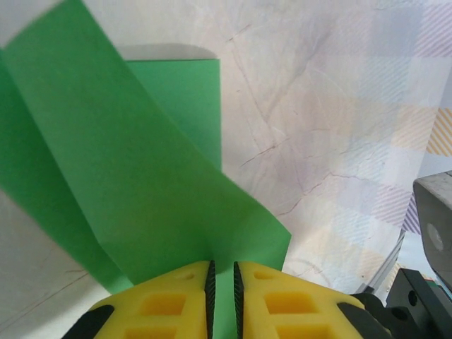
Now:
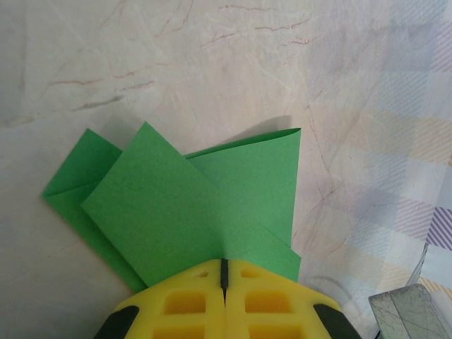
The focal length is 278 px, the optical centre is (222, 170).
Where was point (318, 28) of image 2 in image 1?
out of view
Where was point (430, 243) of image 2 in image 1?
[407, 229]
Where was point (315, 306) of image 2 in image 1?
on the gripper
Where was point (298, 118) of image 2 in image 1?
[217, 50]
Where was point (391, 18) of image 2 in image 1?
out of view
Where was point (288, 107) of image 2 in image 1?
[202, 33]
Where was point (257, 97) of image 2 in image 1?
[154, 8]
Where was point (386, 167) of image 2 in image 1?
[346, 135]
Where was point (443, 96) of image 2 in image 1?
[415, 73]
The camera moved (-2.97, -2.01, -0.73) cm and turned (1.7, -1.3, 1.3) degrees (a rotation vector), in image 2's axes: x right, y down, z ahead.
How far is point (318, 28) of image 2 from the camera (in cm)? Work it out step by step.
In image 1: out of view, so can't triangulate
Estimated depth: about 10.1 cm
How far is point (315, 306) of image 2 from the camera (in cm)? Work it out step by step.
In image 1: it moves with the camera, so can't triangulate
Estimated depth: about 6.2 cm
